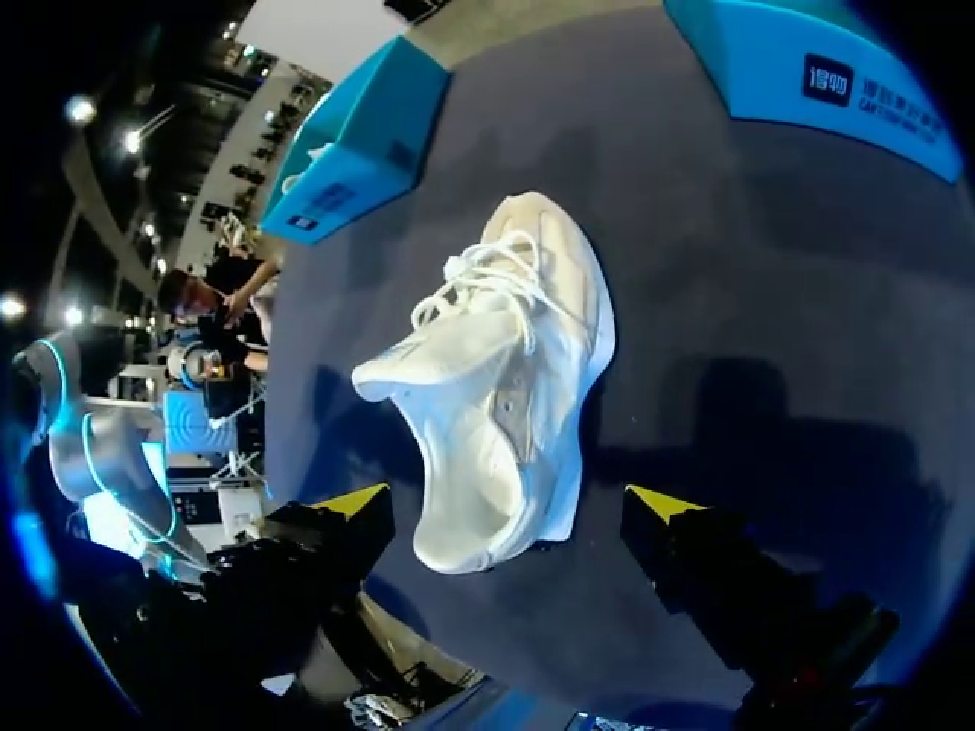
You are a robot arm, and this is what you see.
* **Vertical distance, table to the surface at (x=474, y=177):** 0cm.
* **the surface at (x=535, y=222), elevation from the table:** 6cm.
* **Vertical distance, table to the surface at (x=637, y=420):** 0cm.
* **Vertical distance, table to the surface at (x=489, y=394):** 12cm.
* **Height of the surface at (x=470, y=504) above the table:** 8cm.
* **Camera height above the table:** 24cm.
